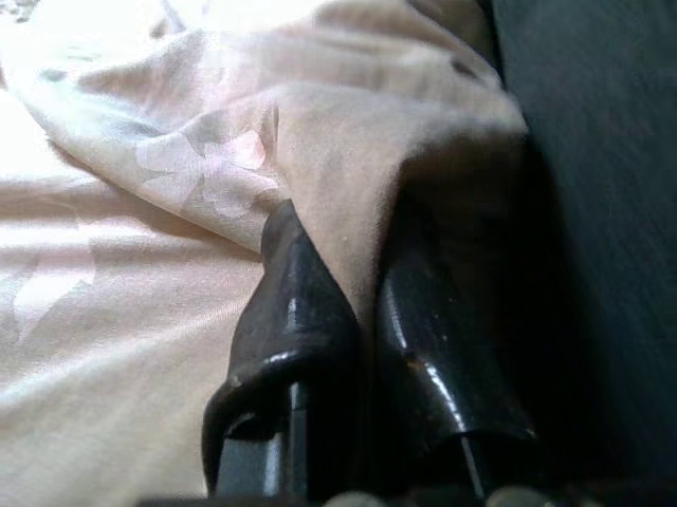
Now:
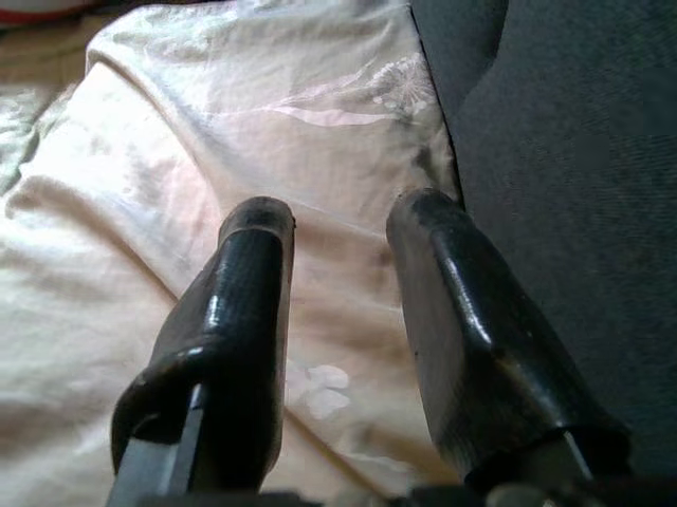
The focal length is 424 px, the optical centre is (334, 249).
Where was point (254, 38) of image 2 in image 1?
out of view
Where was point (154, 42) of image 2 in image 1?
out of view
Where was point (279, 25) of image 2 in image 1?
out of view
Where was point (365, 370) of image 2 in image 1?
hidden
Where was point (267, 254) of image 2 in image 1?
on the gripper
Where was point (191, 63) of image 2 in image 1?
out of view
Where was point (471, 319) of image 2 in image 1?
on the gripper
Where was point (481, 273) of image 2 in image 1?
on the gripper
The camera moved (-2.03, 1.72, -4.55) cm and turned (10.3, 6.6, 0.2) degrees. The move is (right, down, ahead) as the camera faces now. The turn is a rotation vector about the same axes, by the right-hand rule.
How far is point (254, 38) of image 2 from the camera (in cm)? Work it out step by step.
Match in image 1: out of view, so can't triangulate
Depth ≈ 37.9 cm
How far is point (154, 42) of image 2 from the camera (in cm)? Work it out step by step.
Match in image 1: out of view, so can't triangulate
Depth ≈ 40.5 cm
